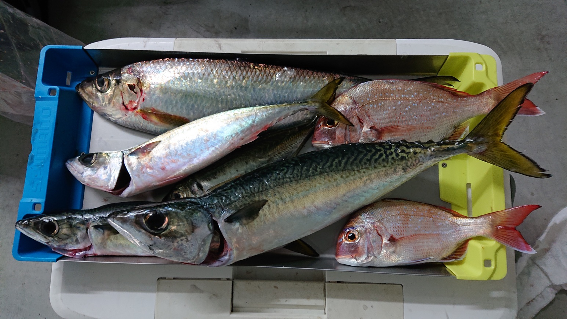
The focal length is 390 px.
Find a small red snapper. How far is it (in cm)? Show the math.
Pixel: (410, 111)
Endpoints: (315, 126), (545, 73)
Size in pixels = √((545 − 315)² + (126 − 73)²) = 236 px
Real size ≈ 23.3 cm
Distance = focal length × real size / size in pixels = 390 × 23.3 / 236 = 38.5 cm
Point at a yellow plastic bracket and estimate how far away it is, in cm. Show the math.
Pixel: (474, 175)
Endpoints: (467, 53), (479, 279)
Size in pixels = √((479 − 467)² + (279 − 53)²) = 226 px
Real size ≈ 22.5 cm
Distance = focal length × real size / size in pixels = 390 × 22.5 / 226 = 38.8 cm
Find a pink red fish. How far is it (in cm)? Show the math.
Pixel: (422, 233)
Endpoints: (337, 240), (540, 206)
Size in pixels = √((540 − 337)² + (240 − 206)²) = 206 px
Real size ≈ 19.3 cm
Distance = focal length × real size / size in pixels = 390 × 19.3 / 206 = 36.5 cm
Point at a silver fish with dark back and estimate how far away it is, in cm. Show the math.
Pixel: (200, 89)
Endpoints: (81, 94), (447, 78)
Size in pixels = √((447 − 81)² + (94 − 78)²) = 366 px
Real size ≈ 37.0 cm
Distance = focal length × real size / size in pixels = 390 × 37.0 / 366 = 39.4 cm
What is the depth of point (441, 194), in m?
0.403
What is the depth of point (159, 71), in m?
0.394
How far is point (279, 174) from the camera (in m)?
0.347
